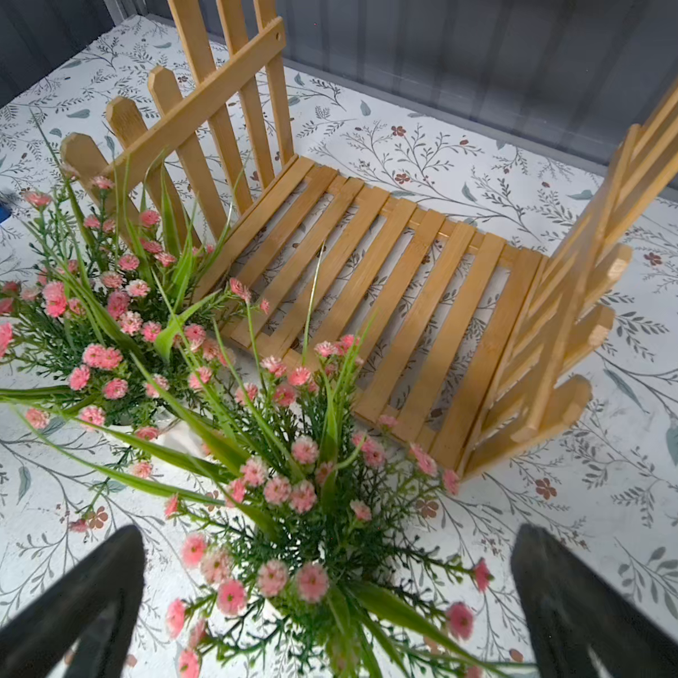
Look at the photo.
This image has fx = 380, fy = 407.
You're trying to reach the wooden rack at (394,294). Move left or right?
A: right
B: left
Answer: A
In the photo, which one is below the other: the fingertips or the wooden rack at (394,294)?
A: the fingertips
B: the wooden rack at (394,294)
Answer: A
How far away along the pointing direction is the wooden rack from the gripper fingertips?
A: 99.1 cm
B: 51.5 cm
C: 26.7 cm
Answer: C
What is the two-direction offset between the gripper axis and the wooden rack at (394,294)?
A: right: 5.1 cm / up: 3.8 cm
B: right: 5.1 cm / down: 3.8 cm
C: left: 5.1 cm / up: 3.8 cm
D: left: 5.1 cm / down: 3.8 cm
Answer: B
